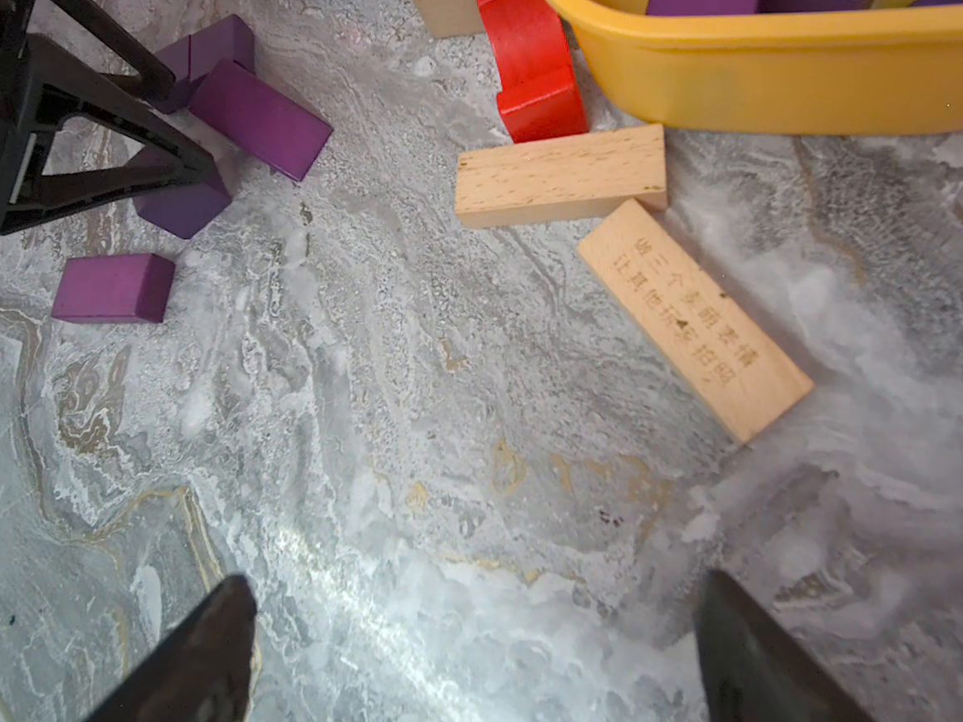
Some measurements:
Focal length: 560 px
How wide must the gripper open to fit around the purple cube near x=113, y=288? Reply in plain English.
The width across the purple cube near x=113, y=288 works out to 3.1 cm.
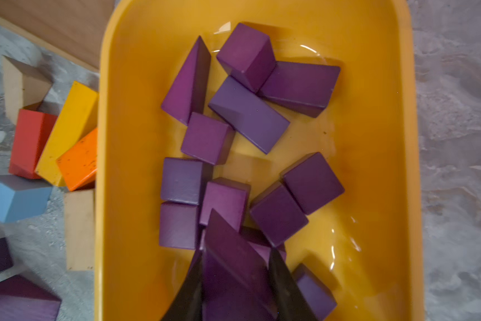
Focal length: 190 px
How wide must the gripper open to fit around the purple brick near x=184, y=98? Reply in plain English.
The width across the purple brick near x=184, y=98 works out to 2.4 cm.
